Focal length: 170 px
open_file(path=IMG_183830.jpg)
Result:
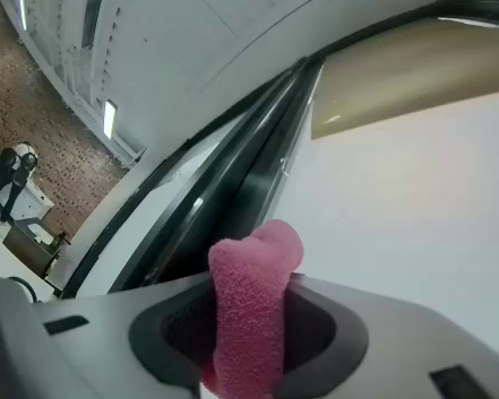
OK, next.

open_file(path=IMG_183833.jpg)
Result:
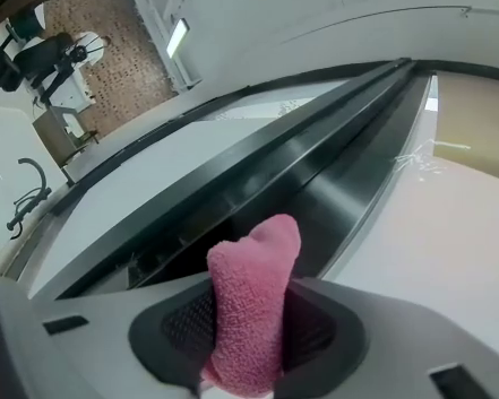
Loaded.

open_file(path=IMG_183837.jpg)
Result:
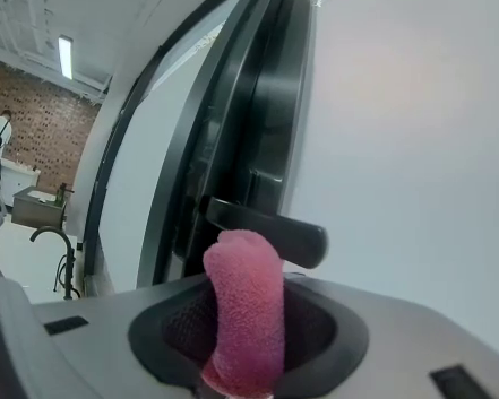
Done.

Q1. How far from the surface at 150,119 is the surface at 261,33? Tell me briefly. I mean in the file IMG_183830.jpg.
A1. I'd say 1905 mm.

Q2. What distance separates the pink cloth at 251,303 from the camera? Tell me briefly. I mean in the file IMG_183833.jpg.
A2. 87 mm.

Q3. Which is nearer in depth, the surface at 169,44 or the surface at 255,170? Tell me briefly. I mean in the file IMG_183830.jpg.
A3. The surface at 255,170, by the look of it.

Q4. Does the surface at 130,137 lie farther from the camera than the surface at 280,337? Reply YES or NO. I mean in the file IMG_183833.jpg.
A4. YES

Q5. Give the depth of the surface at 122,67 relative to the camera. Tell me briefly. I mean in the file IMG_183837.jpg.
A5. Its depth is about 1653 mm.

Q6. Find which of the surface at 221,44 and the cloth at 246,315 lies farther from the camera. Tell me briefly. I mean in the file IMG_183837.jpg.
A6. It's the surface at 221,44.

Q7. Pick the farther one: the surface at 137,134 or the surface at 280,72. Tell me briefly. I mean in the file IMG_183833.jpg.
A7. The surface at 137,134 is more distant.

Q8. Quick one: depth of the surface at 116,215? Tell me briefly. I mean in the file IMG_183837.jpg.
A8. Its depth is about 872 mm.

